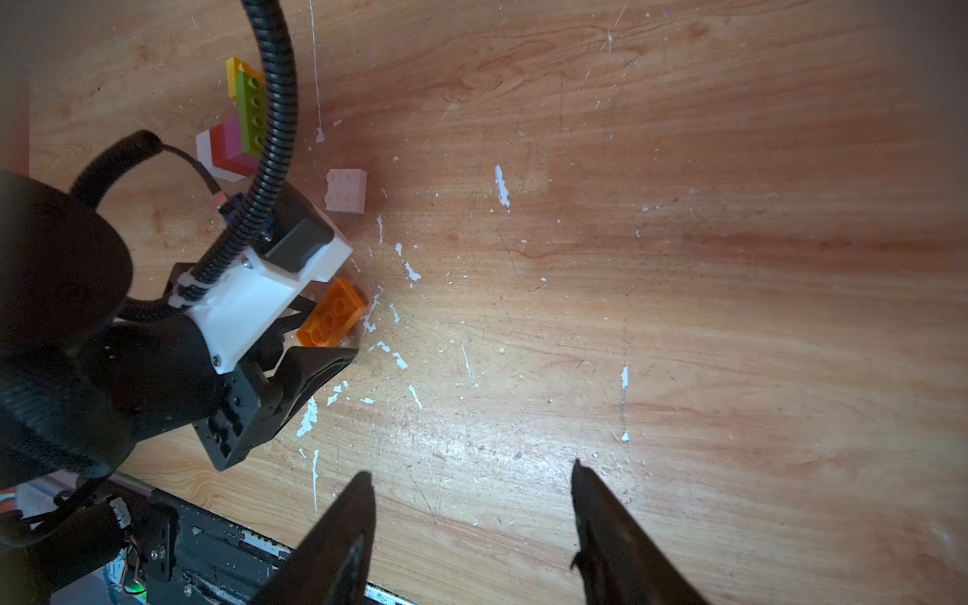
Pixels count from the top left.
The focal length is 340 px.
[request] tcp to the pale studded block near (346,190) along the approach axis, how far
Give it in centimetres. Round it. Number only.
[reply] 22
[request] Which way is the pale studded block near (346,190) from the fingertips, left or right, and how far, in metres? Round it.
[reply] left by 0.11
